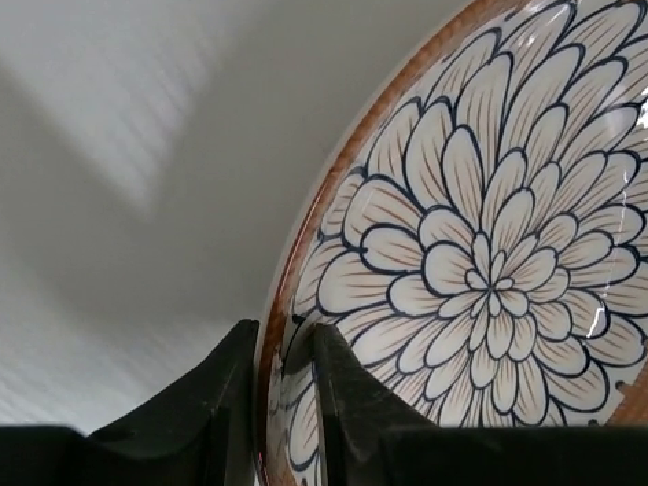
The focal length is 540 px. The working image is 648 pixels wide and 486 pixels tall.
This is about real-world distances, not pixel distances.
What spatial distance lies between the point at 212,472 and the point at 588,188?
17.4cm

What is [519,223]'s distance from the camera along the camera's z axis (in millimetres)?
184

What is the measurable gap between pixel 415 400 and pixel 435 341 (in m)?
0.022

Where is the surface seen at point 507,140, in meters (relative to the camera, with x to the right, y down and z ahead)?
(0.055, -0.031, 0.165)

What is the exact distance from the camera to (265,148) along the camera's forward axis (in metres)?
0.138

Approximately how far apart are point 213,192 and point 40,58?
0.153ft

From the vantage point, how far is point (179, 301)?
5.47 inches

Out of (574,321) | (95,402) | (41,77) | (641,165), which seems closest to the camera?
(41,77)

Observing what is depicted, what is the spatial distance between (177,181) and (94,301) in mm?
35

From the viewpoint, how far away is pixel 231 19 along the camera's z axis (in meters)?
0.124

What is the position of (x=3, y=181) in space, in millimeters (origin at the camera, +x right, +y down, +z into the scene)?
(-67, -13, 111)

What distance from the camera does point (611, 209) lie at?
0.655ft

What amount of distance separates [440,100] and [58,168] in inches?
3.69

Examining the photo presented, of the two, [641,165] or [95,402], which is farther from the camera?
[641,165]

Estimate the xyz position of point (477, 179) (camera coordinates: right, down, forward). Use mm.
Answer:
(46, -19, 165)

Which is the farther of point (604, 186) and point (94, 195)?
point (604, 186)

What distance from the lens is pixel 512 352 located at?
0.675 ft

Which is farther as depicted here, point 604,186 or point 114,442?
point 604,186

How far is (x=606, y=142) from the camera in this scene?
18.4 cm

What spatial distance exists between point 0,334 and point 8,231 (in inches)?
0.97

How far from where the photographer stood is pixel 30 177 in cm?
11.3

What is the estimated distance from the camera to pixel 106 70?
0.115 m

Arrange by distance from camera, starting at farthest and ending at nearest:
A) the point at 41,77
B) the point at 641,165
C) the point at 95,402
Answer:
1. the point at 641,165
2. the point at 95,402
3. the point at 41,77
